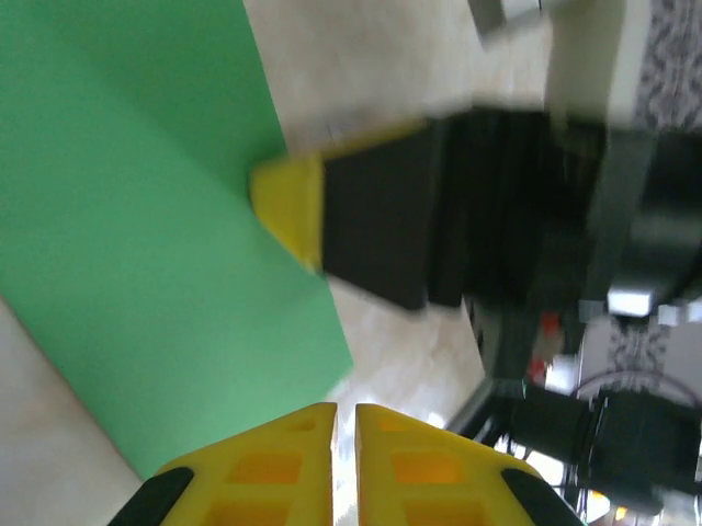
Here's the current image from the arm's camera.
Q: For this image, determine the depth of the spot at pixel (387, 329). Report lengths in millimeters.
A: about 233 millimeters
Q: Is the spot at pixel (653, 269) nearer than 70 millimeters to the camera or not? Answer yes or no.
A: no
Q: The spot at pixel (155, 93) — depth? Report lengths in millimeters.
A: about 121 millimeters
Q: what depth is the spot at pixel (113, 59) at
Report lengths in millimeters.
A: about 111 millimeters
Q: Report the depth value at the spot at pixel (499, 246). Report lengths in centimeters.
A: about 12.3 centimeters
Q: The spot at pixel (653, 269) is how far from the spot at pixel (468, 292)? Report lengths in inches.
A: about 2.0 inches
